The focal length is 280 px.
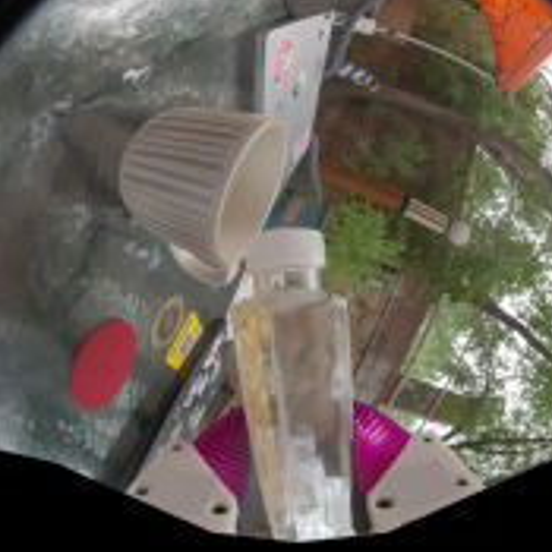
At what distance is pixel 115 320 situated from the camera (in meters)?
0.211

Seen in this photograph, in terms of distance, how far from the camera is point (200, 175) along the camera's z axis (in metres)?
0.126

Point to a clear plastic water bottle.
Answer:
(291, 367)

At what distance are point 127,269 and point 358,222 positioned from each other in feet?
1.369

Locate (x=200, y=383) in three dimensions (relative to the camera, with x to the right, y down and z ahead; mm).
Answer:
(-132, 179, 431)

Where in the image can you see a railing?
[383,339]

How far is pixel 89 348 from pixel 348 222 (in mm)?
460

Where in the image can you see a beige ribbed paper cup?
(200, 181)

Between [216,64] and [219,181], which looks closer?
[219,181]

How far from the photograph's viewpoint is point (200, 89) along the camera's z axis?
0.611 ft

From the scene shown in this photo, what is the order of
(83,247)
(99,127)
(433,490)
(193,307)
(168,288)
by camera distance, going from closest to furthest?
(433,490)
(99,127)
(83,247)
(168,288)
(193,307)

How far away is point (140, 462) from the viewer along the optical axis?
0.896 ft

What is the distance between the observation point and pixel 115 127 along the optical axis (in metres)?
0.133

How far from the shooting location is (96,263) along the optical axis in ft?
0.562

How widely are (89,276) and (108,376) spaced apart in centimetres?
11.1

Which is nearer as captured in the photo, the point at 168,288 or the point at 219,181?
the point at 219,181

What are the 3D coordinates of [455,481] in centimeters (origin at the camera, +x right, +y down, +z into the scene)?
(5.5, 6.4, 5.2)

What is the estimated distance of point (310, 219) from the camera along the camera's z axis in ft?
1.642

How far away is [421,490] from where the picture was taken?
2.12 inches

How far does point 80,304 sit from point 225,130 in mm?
157
